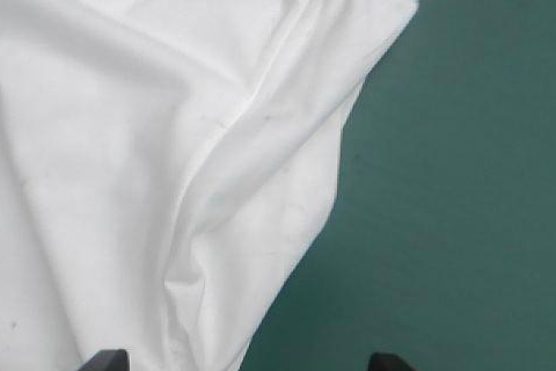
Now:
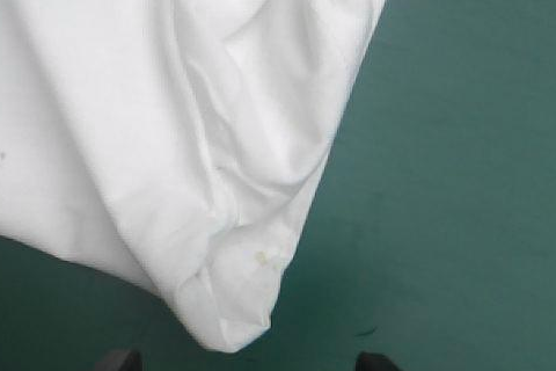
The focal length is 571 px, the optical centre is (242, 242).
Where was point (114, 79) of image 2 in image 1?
[100, 275]
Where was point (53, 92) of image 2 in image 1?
[56, 283]
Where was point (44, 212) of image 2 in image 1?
out of view
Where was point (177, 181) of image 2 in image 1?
[142, 349]
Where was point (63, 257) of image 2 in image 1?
out of view
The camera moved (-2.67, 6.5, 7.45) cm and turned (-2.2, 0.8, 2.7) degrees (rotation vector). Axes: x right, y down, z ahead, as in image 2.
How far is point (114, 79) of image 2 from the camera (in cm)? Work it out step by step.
Same point in image 1: (100, 275)
Lens distortion: small
Without the rotation = (100, 275) rotated by (2.2, -0.8, -2.7) degrees = (93, 260)
Parallax in y = 260 - 79 = 181 px
Pixels from centre = 260 - 242 = 18 px
Depth = (focal length * move down - pixels from centre * move ahead) / parallax = (571 * 6.5 - 18 * 7.45) / 181 = (3711.5 - 134.1) / 181 = 3577.4 / 181 = 19.8 cm
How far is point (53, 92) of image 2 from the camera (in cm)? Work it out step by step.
Same point in image 1: (56, 283)
Lens distortion: small
Without the rotation = (56, 283) rotated by (2.2, -0.8, -2.7) degrees = (49, 270)
Parallax in y = 270 - 92 = 178 px
Pixels from centre = 270 - 242 = 28 px
Depth = (focal length * move down - pixels from centre * move ahead) / parallax = (571 * 6.5 - 28 * 7.45) / 178 = (3711.5 - 208.6) / 178 = 3502.9 / 178 = 19.7 cm
